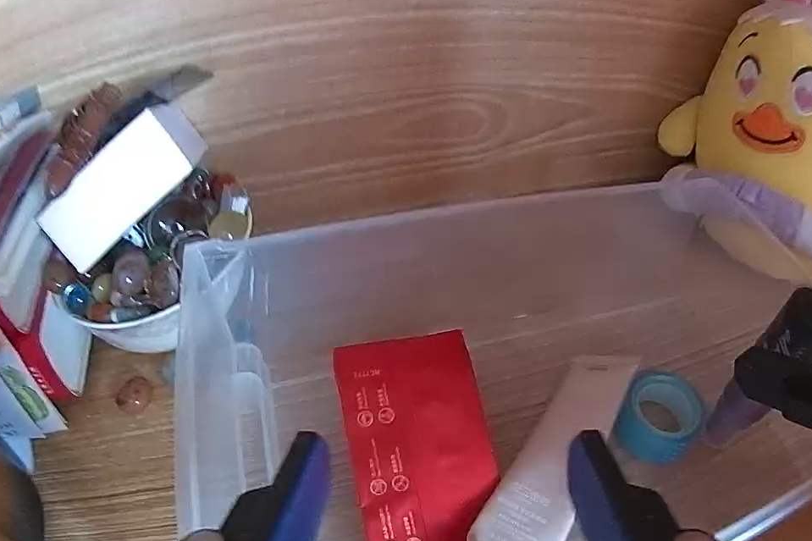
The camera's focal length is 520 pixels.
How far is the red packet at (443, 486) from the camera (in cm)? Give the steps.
True size ≈ 5.3 cm
Endpoints: (359, 505), (498, 474)
Size in pixels = √((498 − 359)² + (505 − 474)²) = 142 px
Distance from the camera = focal length × true size / size in pixels = 520 × 5.3 / 142 = 19.4 cm
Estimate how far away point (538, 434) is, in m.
0.206
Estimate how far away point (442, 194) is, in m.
0.331
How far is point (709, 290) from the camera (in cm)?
27.1
